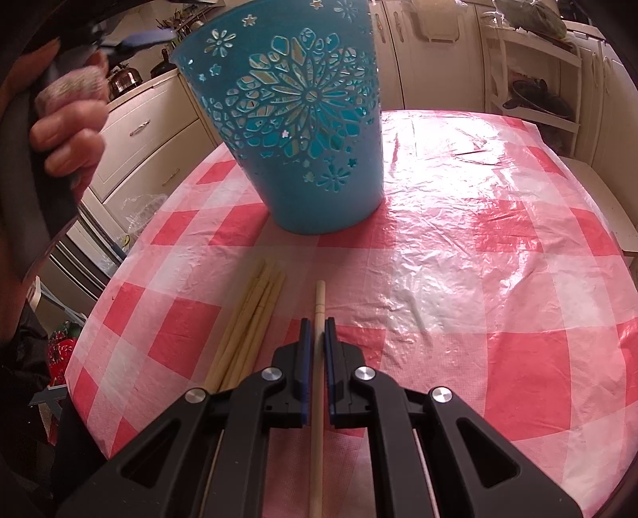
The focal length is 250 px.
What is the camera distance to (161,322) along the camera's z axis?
0.542 ft

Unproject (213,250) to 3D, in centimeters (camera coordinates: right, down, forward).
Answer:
(-9.4, -1.4, 20.3)

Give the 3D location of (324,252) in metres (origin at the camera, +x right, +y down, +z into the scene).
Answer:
(0.004, -0.010, 0.167)

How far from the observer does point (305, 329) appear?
0.109m

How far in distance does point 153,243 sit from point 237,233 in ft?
0.428

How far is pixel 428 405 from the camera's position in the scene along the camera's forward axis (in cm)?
6.2

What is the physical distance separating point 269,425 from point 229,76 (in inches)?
5.76

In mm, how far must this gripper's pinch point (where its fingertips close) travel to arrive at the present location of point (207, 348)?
76

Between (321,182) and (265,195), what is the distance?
4.5cm

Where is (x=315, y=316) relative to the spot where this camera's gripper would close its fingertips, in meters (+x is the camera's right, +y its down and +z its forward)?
(-0.003, -0.009, 0.006)

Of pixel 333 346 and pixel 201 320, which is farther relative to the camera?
pixel 201 320

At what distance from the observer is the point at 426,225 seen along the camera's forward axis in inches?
6.20

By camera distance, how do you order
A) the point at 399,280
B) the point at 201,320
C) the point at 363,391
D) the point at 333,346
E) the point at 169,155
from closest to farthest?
the point at 363,391
the point at 333,346
the point at 399,280
the point at 201,320
the point at 169,155

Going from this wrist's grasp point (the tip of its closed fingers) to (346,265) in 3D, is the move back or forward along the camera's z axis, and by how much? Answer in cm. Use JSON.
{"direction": "forward", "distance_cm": 2.6}

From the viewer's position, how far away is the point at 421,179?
191 mm

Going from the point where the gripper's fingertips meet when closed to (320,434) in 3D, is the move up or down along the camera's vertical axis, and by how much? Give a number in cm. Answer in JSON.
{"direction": "down", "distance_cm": 4.1}

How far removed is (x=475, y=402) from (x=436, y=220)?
121 mm

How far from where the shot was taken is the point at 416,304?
0.409 ft

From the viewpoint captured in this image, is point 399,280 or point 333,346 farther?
point 399,280

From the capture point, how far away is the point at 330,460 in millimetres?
86

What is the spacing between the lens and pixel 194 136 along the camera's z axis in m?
1.132

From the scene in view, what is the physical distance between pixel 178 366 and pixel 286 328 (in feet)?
0.272

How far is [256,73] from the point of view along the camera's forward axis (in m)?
0.085

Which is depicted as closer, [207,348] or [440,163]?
[207,348]

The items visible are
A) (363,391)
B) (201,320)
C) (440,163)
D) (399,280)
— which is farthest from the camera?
(440,163)

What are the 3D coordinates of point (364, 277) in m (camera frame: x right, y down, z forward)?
(0.028, 0.006, 0.146)

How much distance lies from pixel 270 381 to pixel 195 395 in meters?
0.026
